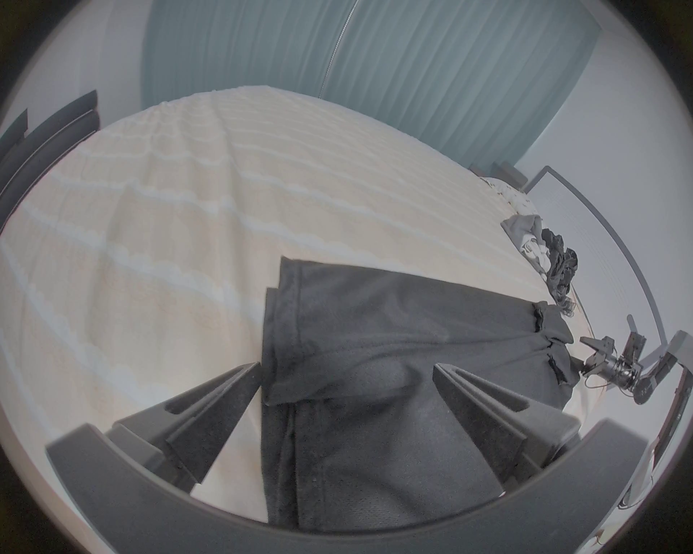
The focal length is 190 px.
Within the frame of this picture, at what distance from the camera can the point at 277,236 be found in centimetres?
15.2

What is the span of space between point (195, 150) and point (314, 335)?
10.66 inches

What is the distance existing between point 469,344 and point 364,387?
0.128 metres

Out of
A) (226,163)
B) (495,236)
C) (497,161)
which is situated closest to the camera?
(226,163)

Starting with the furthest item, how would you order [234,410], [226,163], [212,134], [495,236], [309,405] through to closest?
[495,236]
[212,134]
[226,163]
[309,405]
[234,410]

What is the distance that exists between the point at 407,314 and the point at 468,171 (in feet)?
4.328

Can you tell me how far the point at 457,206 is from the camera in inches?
15.17

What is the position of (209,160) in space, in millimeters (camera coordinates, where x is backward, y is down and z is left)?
(-168, -136, 159)

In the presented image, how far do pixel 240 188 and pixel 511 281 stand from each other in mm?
456

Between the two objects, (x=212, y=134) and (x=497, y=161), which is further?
(x=497, y=161)

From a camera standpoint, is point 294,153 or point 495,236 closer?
point 294,153

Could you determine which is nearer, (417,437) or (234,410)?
(234,410)

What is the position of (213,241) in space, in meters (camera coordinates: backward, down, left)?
(-0.121, -0.026, 0.098)

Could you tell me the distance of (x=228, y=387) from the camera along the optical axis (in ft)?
0.202

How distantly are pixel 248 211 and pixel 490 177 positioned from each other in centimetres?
152.6

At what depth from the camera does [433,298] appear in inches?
6.65

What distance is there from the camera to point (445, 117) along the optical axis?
0.982 metres

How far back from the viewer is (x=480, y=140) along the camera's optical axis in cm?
108.1

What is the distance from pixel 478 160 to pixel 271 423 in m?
1.976

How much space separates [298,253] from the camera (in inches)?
5.98

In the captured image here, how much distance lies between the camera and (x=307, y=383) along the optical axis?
0.093m

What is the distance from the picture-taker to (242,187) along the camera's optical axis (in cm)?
16.6

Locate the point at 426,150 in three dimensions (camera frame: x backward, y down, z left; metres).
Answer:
(-0.749, -0.604, -0.393)
